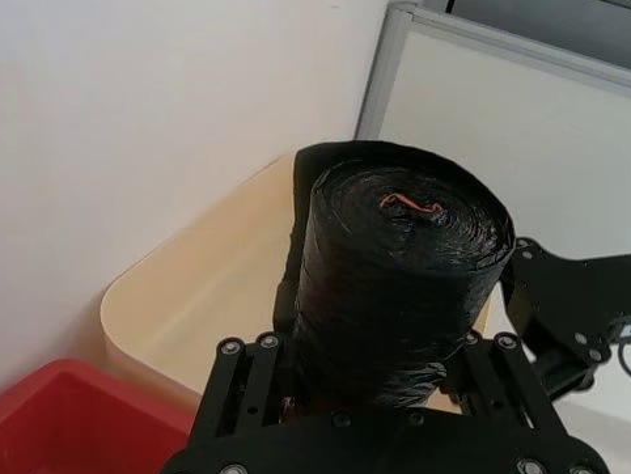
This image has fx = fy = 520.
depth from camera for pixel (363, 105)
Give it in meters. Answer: 0.815 meters
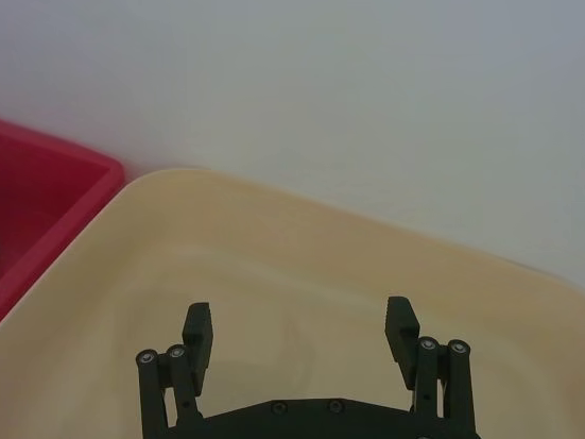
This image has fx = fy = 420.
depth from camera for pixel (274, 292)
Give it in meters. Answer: 0.319 meters
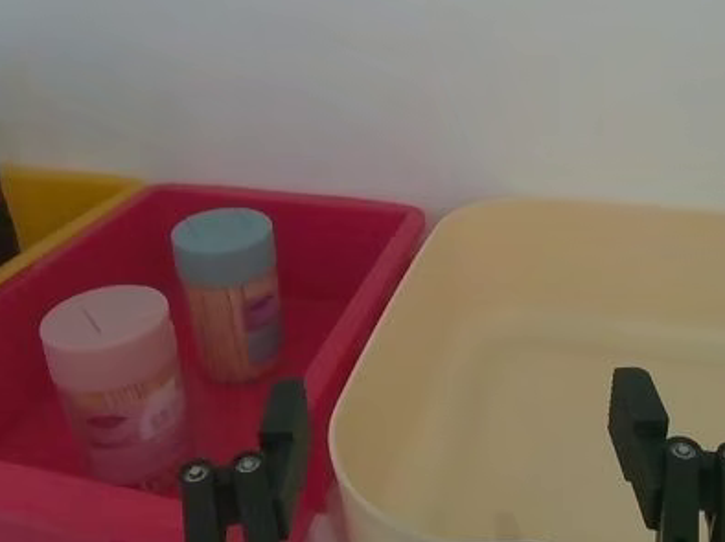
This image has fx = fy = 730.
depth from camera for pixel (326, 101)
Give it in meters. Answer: 0.415 meters
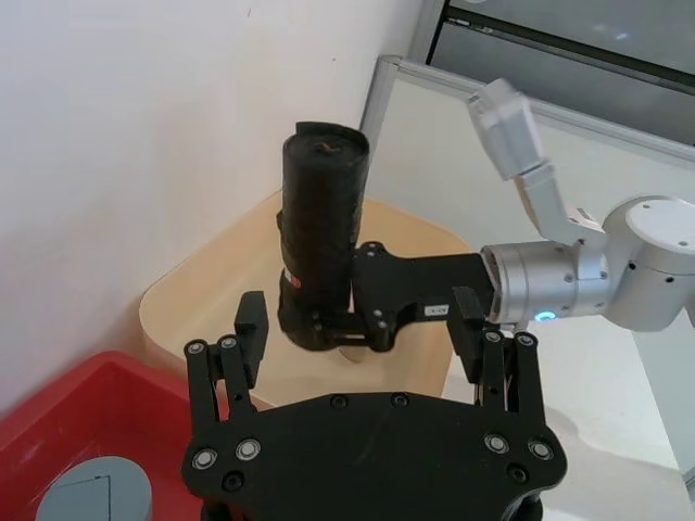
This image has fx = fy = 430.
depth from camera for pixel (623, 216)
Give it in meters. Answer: 0.284 meters
